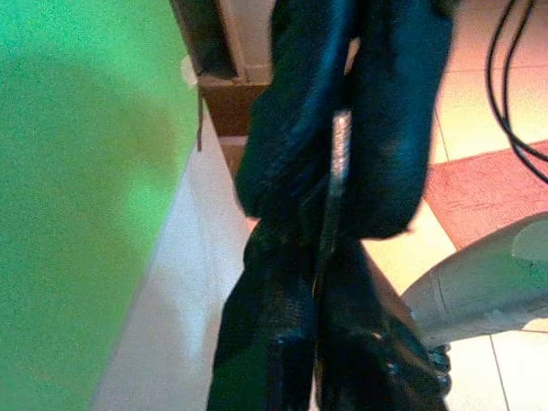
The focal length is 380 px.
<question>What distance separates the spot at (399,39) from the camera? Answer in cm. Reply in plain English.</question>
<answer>The depth of the spot at (399,39) is 6.3 cm.</answer>
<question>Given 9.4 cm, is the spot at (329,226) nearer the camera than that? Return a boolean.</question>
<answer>True</answer>
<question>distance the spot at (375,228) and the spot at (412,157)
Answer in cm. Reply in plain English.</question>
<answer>The distance from the spot at (375,228) to the spot at (412,157) is 1.5 cm.</answer>
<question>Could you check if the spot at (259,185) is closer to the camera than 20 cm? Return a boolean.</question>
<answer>True</answer>
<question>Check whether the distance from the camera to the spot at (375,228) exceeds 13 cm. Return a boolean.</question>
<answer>False</answer>
